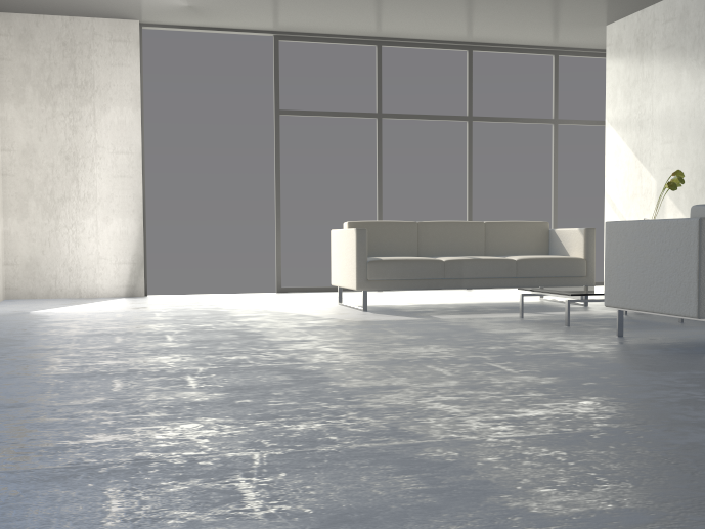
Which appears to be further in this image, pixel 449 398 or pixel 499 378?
pixel 499 378

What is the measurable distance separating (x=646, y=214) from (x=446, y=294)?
1922mm

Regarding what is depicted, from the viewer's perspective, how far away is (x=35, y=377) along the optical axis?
11.1 feet

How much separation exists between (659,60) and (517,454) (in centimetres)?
638

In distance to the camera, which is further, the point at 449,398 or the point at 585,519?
the point at 449,398

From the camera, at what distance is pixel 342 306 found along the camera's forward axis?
6965 mm

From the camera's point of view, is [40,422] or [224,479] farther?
[40,422]

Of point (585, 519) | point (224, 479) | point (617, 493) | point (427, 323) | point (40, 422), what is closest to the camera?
point (585, 519)

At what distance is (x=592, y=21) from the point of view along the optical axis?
27.5 ft

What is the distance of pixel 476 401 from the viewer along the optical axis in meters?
2.80

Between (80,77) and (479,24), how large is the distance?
3.65 m

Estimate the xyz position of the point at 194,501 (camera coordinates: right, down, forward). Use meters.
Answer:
(-0.30, 0.46, 1.74)

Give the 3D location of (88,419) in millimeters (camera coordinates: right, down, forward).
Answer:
(-747, 438, 2571)

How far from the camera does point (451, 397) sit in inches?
113

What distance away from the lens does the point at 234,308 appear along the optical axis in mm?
6822

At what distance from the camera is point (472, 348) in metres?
4.19

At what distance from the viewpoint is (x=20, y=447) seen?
2215 millimetres

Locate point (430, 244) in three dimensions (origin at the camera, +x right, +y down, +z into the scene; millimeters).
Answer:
(614, -160, 7160)

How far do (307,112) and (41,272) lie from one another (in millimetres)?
2898

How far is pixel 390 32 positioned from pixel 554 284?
10.9ft

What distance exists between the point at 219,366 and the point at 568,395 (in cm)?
143

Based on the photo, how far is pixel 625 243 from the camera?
4.45 metres

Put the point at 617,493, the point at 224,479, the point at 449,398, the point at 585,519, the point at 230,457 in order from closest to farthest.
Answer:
the point at 585,519
the point at 617,493
the point at 224,479
the point at 230,457
the point at 449,398
